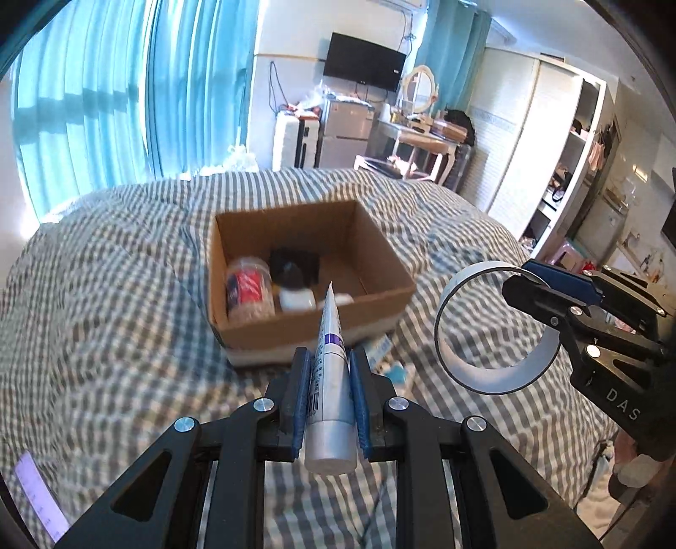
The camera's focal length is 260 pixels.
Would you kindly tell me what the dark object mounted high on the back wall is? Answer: A flat-screen TV
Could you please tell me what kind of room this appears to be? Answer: A bedroom or studio flat
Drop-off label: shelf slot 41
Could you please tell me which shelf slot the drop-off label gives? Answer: Shelf slot 41
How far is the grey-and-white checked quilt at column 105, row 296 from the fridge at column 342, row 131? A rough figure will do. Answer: 2.01m
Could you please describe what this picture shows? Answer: A gripper holds a white tube above a bed with a checked cover, where an open cardboard box holds a few items, and a second gripper on the right holds a white ring.
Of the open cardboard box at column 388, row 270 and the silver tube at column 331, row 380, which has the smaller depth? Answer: The silver tube
